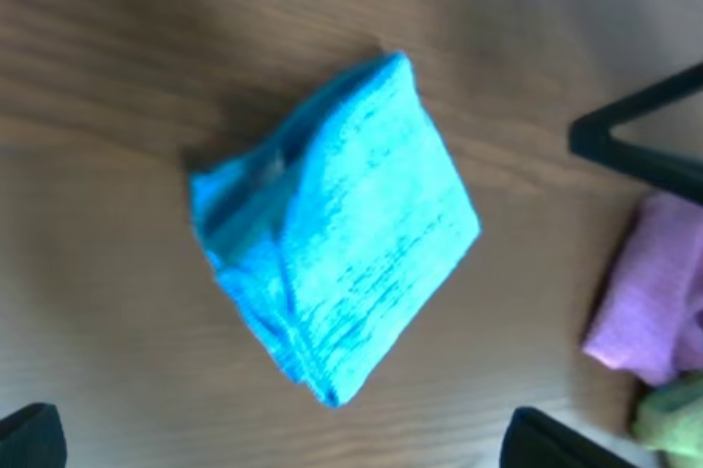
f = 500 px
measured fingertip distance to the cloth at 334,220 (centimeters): 14.8
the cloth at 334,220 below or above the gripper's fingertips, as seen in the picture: above
